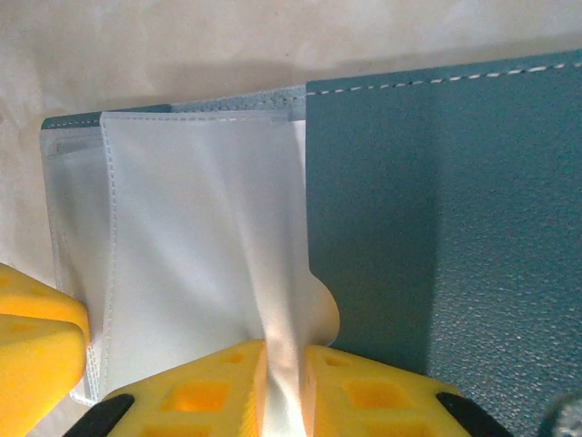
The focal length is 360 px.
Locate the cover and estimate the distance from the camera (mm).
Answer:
(446,228), 77 mm

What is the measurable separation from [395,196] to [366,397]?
0.043m

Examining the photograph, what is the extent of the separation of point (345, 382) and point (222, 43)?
8.6 cm

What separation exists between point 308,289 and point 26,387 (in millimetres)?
68

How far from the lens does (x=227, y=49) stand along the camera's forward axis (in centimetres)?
9.2

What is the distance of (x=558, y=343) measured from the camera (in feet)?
0.222

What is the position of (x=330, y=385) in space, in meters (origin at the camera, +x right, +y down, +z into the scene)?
(0.007, 0.031, 0.067)

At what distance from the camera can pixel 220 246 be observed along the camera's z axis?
106 millimetres

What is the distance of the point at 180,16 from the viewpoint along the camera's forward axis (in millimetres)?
98

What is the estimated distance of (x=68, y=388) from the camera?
9.2 centimetres

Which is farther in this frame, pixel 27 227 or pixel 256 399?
pixel 27 227

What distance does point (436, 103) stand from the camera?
74mm

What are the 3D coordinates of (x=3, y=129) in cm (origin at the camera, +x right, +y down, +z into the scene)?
(-12.0, -3.9, 14.7)

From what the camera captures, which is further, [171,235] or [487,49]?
[171,235]

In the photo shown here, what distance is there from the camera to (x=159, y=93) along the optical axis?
105 mm

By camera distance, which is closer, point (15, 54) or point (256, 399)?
point (256, 399)

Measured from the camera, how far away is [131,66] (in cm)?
10.9

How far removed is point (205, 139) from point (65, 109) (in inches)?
2.50
